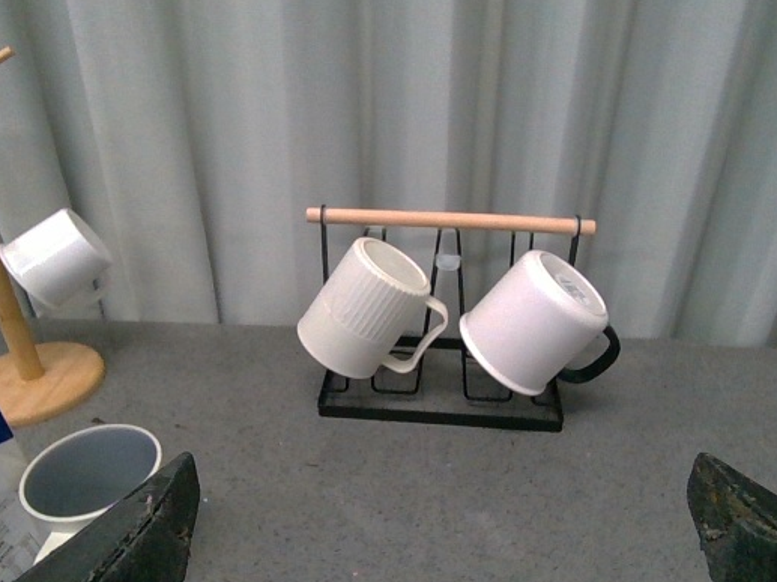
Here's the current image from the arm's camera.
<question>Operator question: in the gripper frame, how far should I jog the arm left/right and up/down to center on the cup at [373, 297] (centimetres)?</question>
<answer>To line the gripper up with the cup at [373, 297] in its own frame, it should move 1.6 cm to the left and 14.1 cm down.</answer>
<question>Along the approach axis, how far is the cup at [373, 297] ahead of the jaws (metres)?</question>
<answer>Projected onto the approach axis, the distance from the fingertips to the cup at [373, 297] comes to 0.348 m.</answer>
